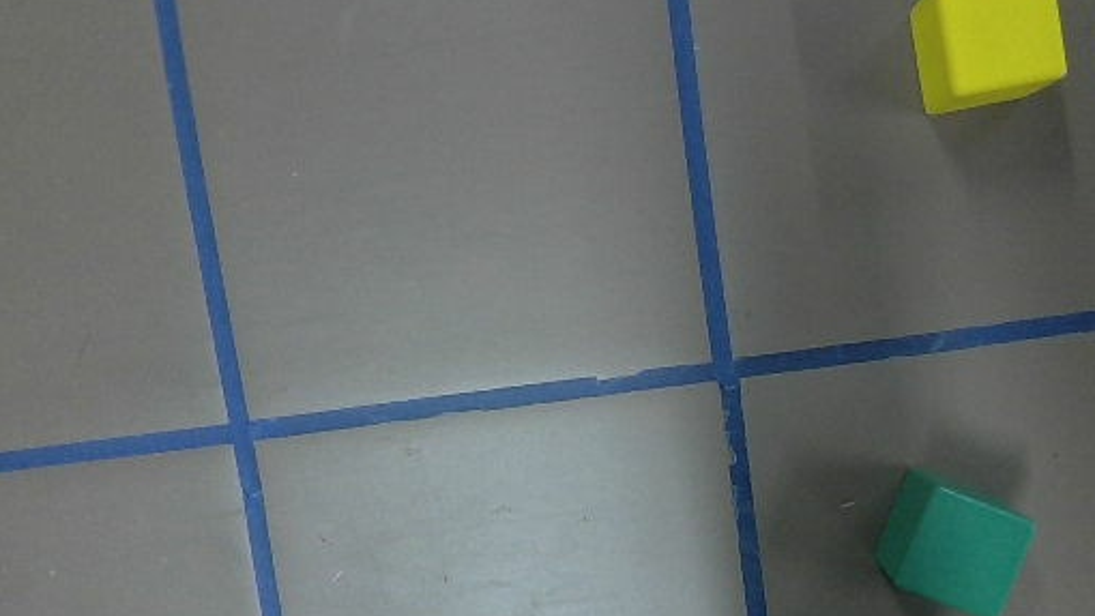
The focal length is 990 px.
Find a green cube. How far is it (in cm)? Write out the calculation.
Location: (952, 548)
Edges: (889, 521), (1019, 572)
Size in pixels = √((1019 - 889)² + (572 - 521)²) = 140 px
Actual size ≈ 6.2 cm
Depth = focal length · actual size / size in pixels = 990 · 6.2 / 140 = 43.8 cm
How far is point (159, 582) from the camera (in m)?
0.497
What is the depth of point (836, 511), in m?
0.491
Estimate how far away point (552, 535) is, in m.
0.493
